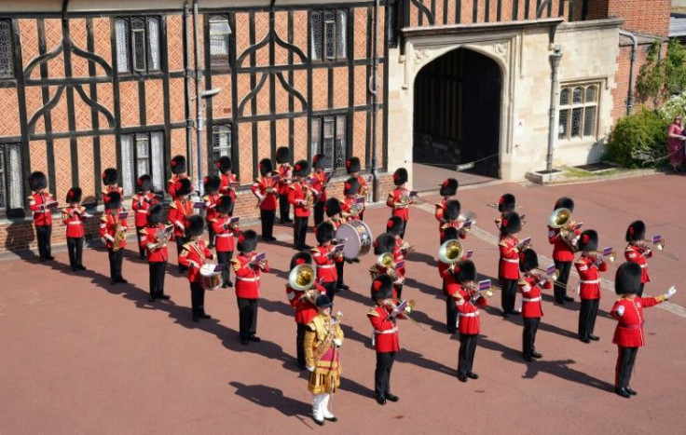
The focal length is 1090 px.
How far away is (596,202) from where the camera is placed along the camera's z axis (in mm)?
21906

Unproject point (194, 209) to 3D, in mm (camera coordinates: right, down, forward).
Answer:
(-2448, -138, 17938)

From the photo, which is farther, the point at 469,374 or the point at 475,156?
the point at 475,156

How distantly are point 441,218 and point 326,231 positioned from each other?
2.73 meters

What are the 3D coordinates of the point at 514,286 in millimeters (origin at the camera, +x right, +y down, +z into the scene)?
(2446, 987, 15578)

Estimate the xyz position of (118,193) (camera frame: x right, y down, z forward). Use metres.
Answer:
(-3.45, -0.37, 16.75)

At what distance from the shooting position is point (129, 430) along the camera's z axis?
39.1ft

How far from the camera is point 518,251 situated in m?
15.4

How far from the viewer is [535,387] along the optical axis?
13266mm

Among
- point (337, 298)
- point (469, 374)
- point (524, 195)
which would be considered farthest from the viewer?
point (524, 195)

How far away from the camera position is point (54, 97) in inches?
703

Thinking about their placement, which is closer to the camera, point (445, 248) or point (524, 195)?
point (445, 248)

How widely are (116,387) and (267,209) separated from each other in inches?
247

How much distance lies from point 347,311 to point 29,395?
4.82 metres

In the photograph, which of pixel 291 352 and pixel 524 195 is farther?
pixel 524 195

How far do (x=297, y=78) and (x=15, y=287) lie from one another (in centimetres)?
660

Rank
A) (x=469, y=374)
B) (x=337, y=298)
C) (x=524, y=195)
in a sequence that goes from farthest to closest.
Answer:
(x=524, y=195)
(x=337, y=298)
(x=469, y=374)

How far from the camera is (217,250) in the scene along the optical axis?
1642 centimetres

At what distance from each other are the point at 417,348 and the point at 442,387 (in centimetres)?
124

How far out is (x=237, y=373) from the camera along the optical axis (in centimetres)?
1352

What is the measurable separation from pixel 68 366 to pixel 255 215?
7.26m

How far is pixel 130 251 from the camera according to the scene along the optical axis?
720 inches

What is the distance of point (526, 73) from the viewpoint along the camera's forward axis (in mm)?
23000
